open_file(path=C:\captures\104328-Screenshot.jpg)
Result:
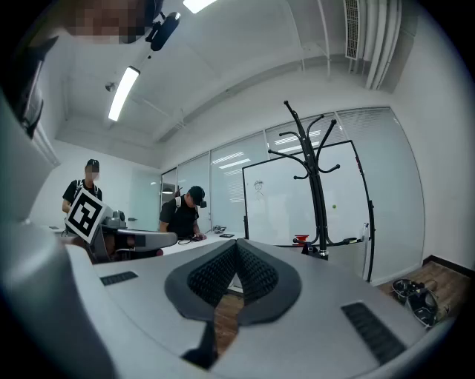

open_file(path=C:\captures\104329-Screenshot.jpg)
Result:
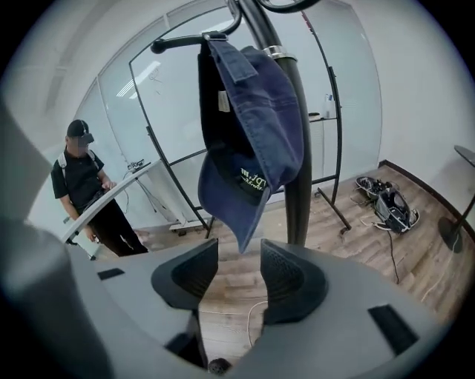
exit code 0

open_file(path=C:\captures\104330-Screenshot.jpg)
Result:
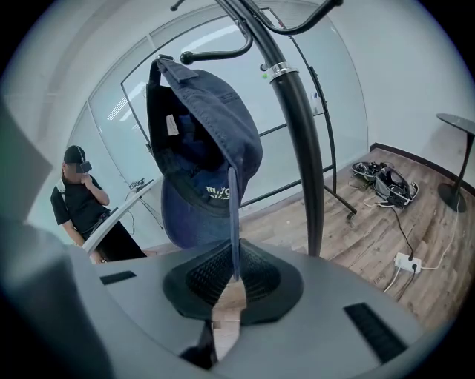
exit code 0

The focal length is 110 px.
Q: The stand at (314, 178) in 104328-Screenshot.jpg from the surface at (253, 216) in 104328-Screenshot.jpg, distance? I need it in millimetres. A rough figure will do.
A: 799 mm
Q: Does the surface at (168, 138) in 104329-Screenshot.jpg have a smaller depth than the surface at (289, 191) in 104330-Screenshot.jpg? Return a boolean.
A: true
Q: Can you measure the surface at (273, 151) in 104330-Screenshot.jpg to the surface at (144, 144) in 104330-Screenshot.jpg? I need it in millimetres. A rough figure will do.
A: 1225 mm
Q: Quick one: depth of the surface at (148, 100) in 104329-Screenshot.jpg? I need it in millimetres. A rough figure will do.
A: 490 mm
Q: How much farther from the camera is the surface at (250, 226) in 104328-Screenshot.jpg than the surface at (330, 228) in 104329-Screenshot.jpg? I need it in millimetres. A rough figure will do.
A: 405 mm
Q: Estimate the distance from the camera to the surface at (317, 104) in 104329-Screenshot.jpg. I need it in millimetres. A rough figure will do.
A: 458 mm
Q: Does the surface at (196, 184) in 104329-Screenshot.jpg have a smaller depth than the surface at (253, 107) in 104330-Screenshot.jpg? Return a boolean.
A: false
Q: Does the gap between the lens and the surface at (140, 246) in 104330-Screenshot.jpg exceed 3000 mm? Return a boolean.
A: false
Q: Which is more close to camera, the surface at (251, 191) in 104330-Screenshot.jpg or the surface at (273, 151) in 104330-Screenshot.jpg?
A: the surface at (273, 151) in 104330-Screenshot.jpg
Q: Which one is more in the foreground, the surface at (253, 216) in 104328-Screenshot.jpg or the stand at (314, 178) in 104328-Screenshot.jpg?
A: the stand at (314, 178) in 104328-Screenshot.jpg
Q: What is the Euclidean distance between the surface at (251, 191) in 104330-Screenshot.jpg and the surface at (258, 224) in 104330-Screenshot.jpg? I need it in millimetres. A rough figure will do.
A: 358 mm
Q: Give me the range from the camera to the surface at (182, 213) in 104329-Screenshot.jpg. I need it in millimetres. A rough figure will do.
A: 1289 mm
